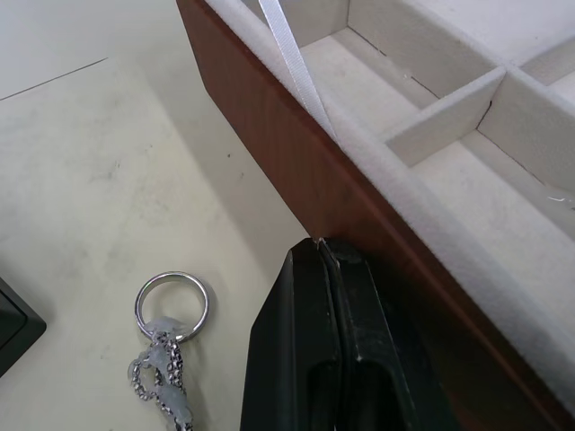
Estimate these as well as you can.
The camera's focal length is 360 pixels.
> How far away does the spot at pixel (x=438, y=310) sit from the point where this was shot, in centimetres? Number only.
6.1
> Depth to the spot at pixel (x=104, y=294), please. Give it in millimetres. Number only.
114
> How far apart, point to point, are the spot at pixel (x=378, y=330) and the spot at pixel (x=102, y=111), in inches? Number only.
5.9
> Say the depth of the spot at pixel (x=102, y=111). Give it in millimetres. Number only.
156
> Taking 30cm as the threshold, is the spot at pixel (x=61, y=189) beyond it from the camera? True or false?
false
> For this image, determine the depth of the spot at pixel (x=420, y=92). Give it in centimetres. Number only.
13.9
